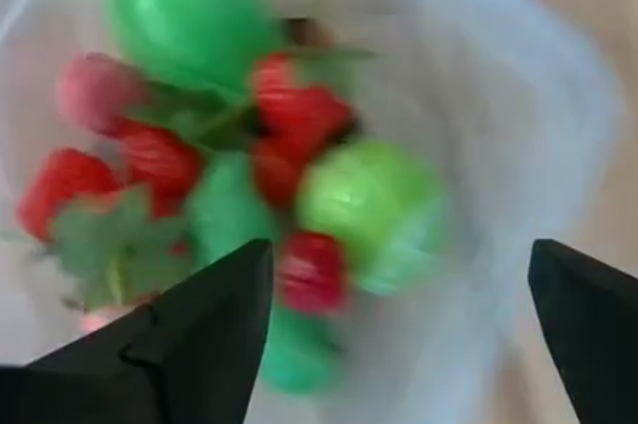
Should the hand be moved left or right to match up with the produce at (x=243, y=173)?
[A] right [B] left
[B] left
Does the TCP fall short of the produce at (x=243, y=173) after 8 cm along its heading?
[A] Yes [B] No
[B] No
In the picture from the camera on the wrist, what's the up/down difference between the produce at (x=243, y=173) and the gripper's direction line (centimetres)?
0.1 cm up
